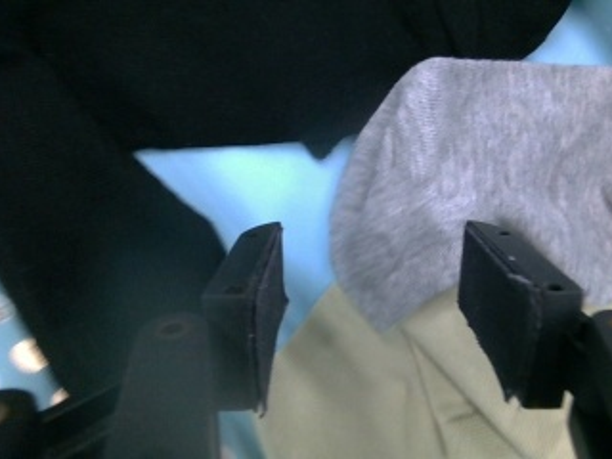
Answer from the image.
Question: If I'm looking through this camera, how far away is point column 272, row 194? [centimetres] Number only.
Answer: 15.1

Question: Range to point column 601, row 186? [centimetres] Number only.
Answer: 12.7

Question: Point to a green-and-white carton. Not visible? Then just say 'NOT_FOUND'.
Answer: NOT_FOUND

Question: Range to the pale yellow cloth seen at column 360, row 402? [centimetres] Number only. Not visible? Then just say 'NOT_FOUND'.
Answer: 15.0

